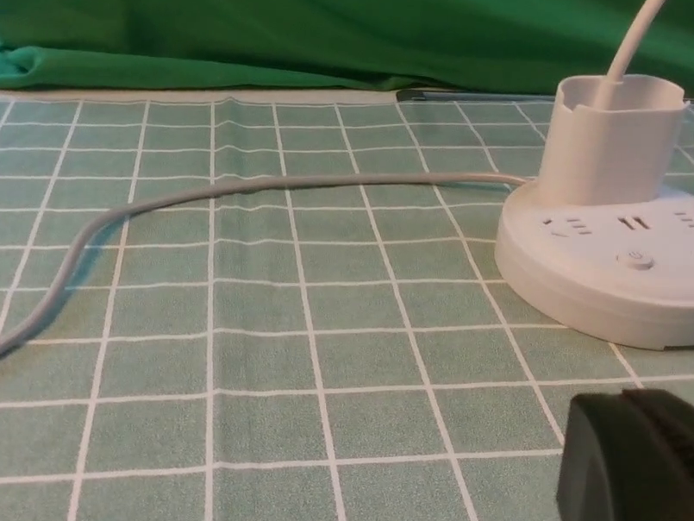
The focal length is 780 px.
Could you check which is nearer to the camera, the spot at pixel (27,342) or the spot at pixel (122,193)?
The spot at pixel (27,342)
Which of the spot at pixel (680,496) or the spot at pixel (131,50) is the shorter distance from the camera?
The spot at pixel (680,496)
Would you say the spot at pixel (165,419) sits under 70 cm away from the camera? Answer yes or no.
Yes
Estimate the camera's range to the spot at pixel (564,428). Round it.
About 33 cm
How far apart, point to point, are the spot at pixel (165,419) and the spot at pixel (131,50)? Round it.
About 39 cm
